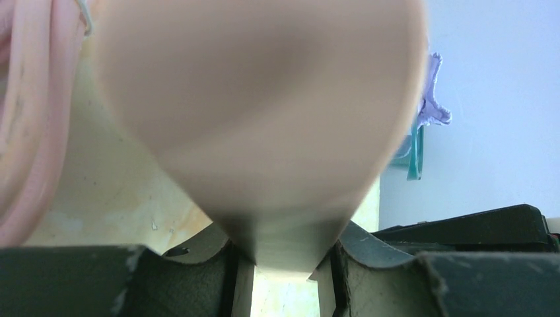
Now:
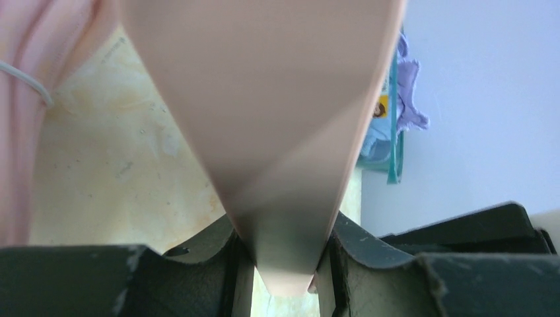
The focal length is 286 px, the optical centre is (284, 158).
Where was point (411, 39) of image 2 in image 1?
[434, 34]
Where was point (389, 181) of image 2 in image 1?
[410, 176]
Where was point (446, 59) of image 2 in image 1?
[469, 53]
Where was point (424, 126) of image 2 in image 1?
[446, 121]
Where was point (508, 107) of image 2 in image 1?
[535, 102]
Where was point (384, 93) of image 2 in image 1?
hidden
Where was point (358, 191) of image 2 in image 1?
[378, 186]
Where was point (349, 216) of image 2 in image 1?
[369, 210]
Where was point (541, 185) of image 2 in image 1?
out of view
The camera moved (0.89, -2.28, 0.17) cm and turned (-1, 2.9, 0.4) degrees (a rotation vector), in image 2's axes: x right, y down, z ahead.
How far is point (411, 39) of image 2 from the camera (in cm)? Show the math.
Match in image 1: (434, 34)
Lens distortion: small
With the camera's turn undone = (434, 34) rotated by (1, -2.9, -0.4) degrees = (416, 30)
Parallax in y = 30 - 39 = -9 px, too small to triangulate
Depth by eye ≈ 71.4 cm
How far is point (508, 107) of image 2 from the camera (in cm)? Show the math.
Match in image 1: (535, 102)
Lens distortion: small
With the camera's turn undone = (535, 102) rotated by (1, -2.9, -0.4) degrees = (511, 98)
Parallax in y = 98 - 107 = -9 px, too small to triangulate
Depth by eye ≈ 62.5 cm
